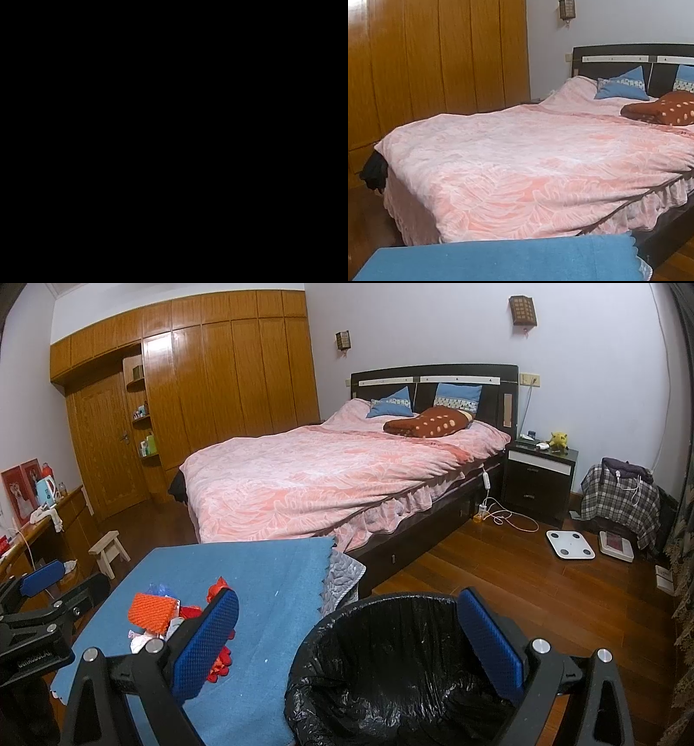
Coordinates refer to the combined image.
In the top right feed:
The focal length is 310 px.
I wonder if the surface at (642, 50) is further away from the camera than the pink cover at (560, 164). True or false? True.
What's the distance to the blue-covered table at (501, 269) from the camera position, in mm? About 533 mm.
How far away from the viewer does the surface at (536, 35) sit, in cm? About 362.1 cm.
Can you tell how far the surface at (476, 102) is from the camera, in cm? About 352.4 cm.
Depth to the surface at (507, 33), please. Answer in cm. About 359.5 cm.
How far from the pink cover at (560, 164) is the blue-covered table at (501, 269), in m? About 0.524 m.
